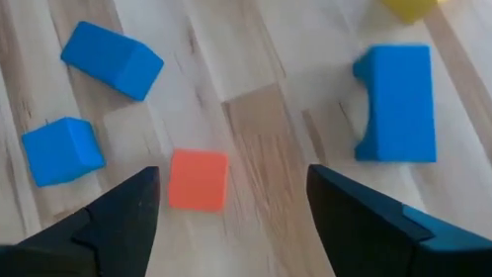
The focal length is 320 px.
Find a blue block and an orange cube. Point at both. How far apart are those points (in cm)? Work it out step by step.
Blue block: pixel (109, 56), depth ≈ 19.1 cm
Orange cube: pixel (199, 167), depth ≈ 16.7 cm
Difference in the image plane ≈ 8.3 cm
Depth difference = 19.1 - 16.7 = 2.4 cm
Distance = √(difference in the image plane² + depth difference²) = √(8.3² + 2.4²) = 8.6 cm
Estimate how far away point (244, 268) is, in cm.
19.1
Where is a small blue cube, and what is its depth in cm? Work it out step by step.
Position in the image: (63, 152)
Opposite edges: (30, 164), (95, 138)
Size in pixels = √((95 - 30)² + (164 - 138)²) = 70 px
Real size ≈ 3.8 cm
Distance from the camera = focal length × real size / size in pixels = 320 × 3.8 / 70 = 17.4 cm
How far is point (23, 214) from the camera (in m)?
0.204
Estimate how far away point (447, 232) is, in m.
0.062
